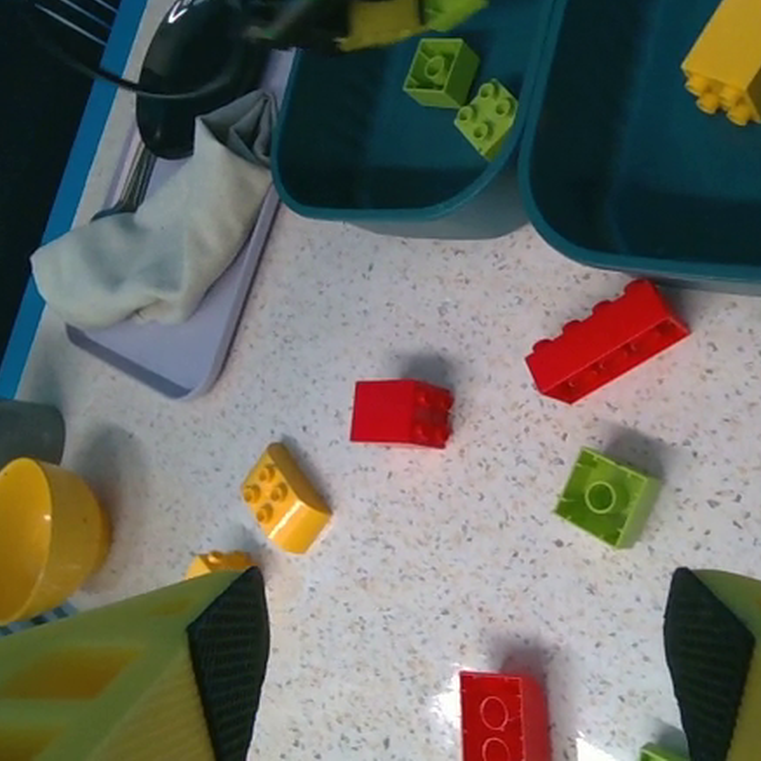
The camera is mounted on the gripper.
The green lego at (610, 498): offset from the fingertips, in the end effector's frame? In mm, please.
It's 62 millimetres right, 109 millimetres down and 159 millimetres forward in the gripper's frame.
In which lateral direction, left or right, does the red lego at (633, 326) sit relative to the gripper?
The answer is right.
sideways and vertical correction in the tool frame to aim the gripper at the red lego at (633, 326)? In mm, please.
The sideways and vertical offset from the gripper's axis to the red lego at (633, 326) is 70 millimetres right and 42 millimetres down.
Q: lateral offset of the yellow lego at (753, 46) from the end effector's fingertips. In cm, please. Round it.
It's 12 centimetres right.
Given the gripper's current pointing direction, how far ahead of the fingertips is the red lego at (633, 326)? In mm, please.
About 185 millimetres, forward only.
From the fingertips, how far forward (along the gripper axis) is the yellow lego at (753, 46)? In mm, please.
I'd say 228 millimetres.
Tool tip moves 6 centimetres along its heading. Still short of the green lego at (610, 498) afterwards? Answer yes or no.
Yes.
